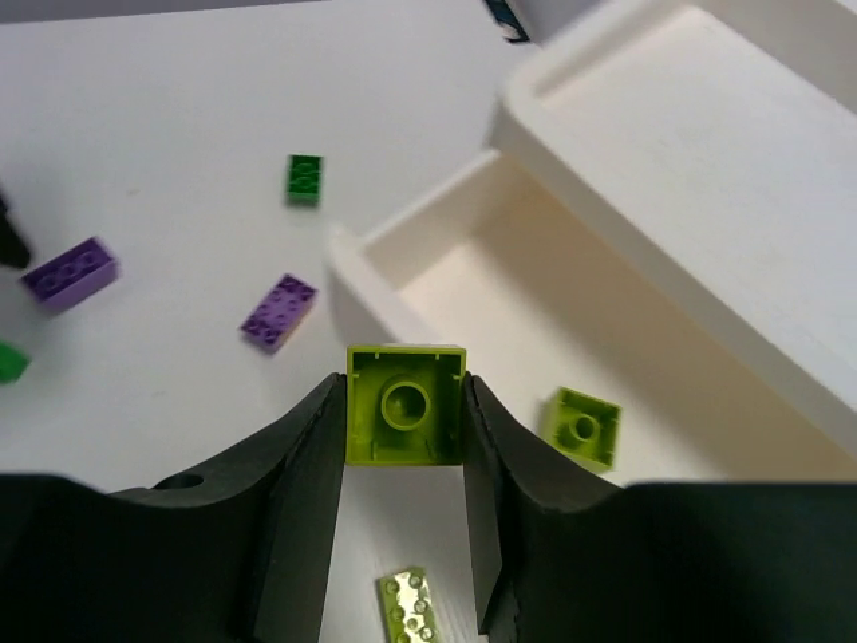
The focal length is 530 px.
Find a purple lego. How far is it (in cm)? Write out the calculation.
Location: (82, 271)
Edge pixels: (60, 255), (84, 298)
Size in pixels = √((84 − 60)² + (298 − 255)²) = 49 px
Physical size ≈ 3.9 cm
Distance from the camera = focal length × physical size ÷ size in pixels = 530 × 3.9 ÷ 49 = 42.2 cm
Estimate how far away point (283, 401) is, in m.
0.414
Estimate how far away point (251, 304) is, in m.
0.446
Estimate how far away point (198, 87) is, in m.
0.545
